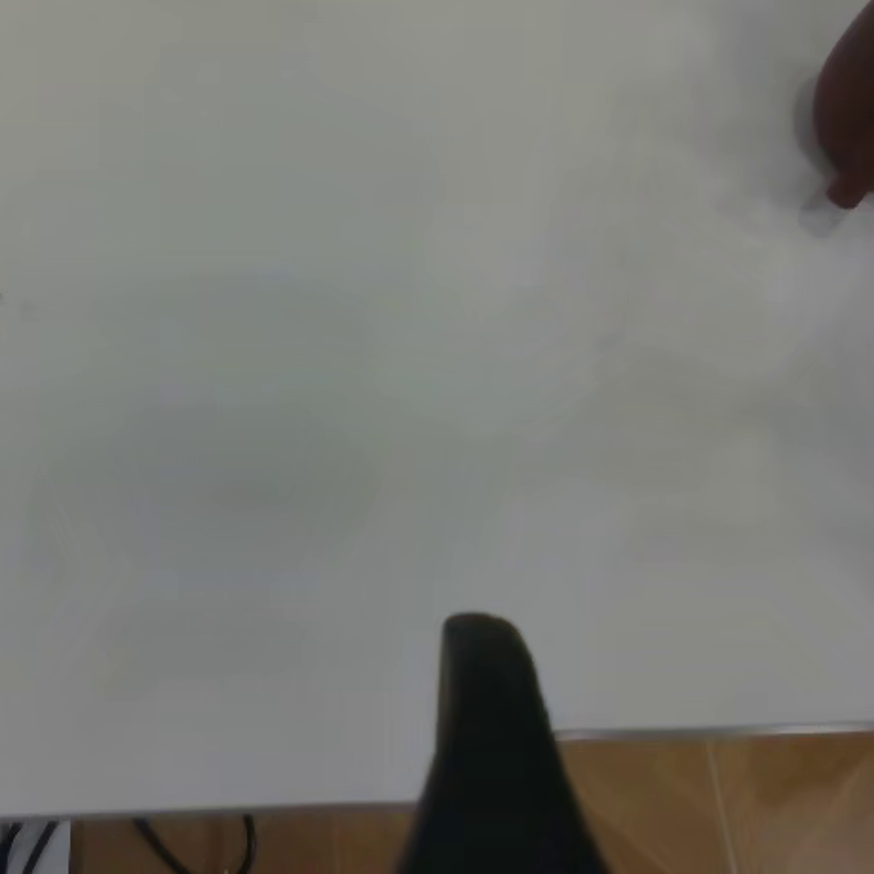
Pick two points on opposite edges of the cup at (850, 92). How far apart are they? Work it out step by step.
Physical size: about 8.1 cm
Edges: (850, 25), (850, 208)
Apparent size = 208 - 25 = 183 px
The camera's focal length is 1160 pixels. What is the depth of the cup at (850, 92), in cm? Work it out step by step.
Distance from the camera = focal length * physical size / apparent size = 1160 * 8.1 / 183 = 51.3 cm
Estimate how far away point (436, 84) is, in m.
0.58
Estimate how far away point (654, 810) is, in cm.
134.7
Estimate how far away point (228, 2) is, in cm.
60.3
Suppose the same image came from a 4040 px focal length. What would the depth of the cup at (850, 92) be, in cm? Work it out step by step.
Distance from the camera = focal length * physical size / apparent size = 4040 * 8.1 / 183 = 178.8 cm
